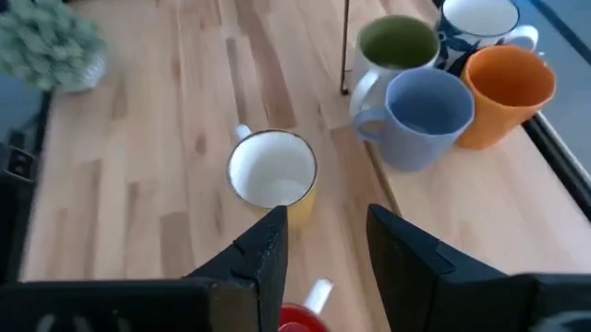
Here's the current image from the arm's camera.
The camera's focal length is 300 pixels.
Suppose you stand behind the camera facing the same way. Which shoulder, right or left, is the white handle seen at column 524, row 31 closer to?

Right

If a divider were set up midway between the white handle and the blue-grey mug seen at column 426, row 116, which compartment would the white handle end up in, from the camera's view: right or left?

Right

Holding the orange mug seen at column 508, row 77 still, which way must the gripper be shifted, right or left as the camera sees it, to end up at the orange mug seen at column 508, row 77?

Right

